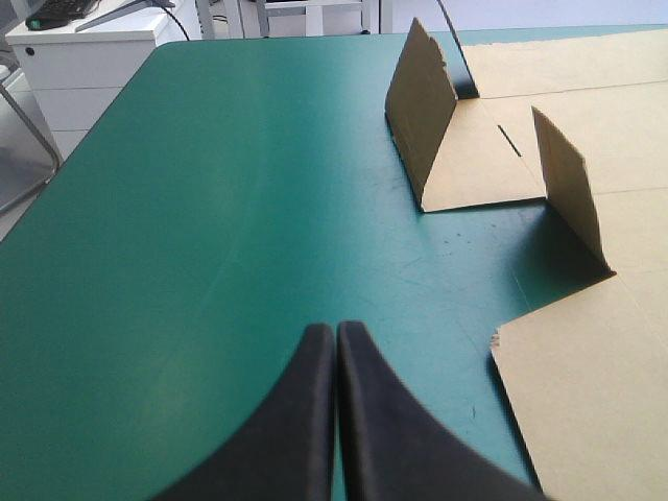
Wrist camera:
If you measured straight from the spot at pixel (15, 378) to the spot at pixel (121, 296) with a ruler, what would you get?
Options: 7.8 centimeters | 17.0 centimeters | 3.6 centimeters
7.8 centimeters
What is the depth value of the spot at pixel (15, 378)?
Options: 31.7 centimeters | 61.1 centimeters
31.7 centimeters
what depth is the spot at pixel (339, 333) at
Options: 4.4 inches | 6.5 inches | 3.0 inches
4.4 inches
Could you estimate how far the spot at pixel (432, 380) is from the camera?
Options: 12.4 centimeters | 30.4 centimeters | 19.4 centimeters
30.4 centimeters
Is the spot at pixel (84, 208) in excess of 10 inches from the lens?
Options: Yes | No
Yes
